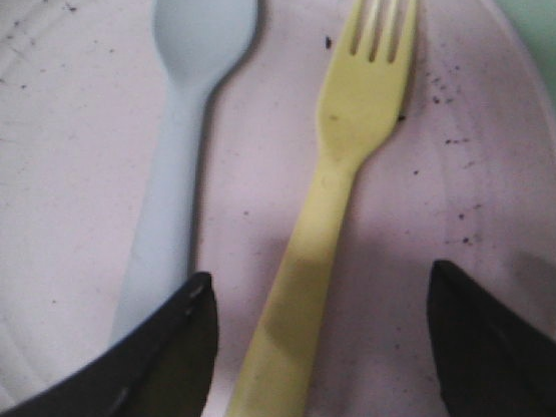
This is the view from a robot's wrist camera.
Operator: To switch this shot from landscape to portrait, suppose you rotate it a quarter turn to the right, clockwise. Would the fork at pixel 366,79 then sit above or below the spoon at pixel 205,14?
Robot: below
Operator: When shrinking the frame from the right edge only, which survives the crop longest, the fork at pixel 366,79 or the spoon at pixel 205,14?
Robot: the spoon
